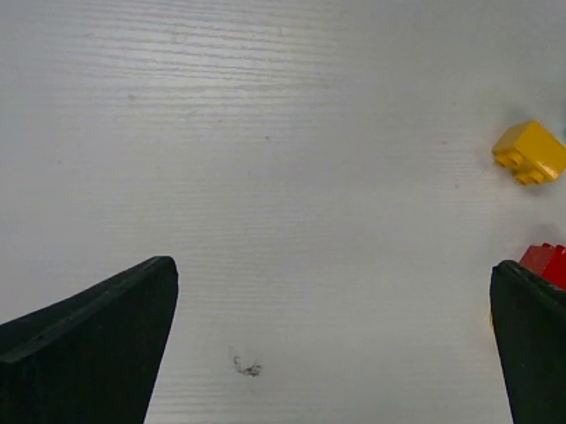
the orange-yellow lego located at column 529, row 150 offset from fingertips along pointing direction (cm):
12.9
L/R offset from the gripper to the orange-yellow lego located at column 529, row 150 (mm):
102 right
